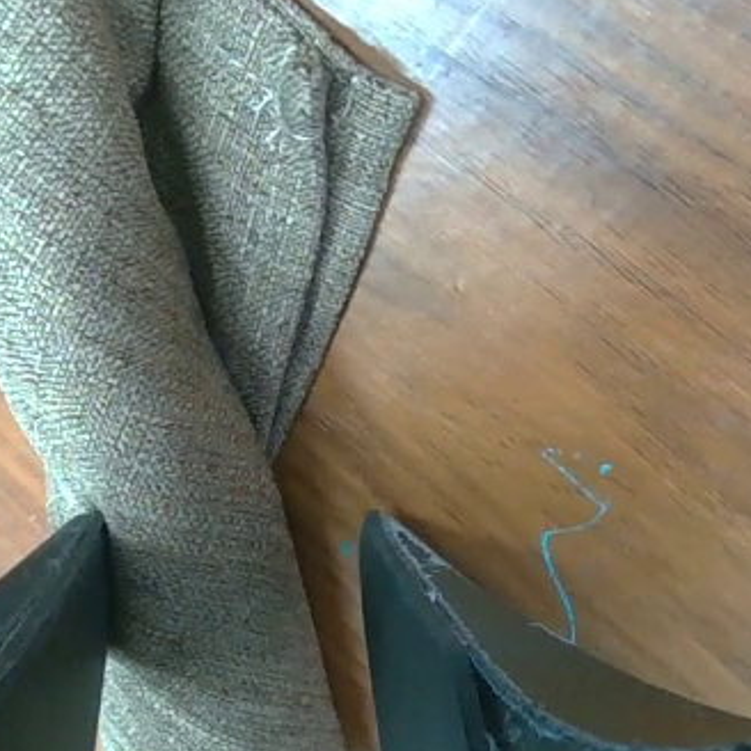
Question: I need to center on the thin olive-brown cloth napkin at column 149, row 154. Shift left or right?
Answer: From what I can see, left.

